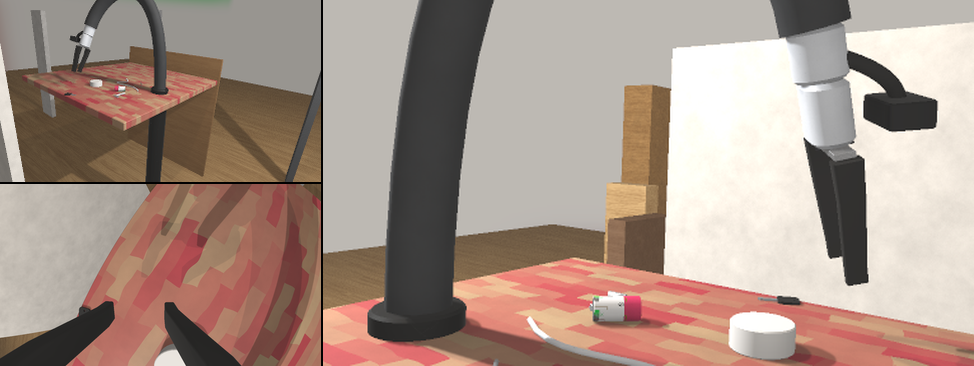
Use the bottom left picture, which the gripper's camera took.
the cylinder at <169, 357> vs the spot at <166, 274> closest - The cylinder at <169, 357>
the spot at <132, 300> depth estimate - 8.8 inches
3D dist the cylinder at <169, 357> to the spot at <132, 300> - 3.9 inches
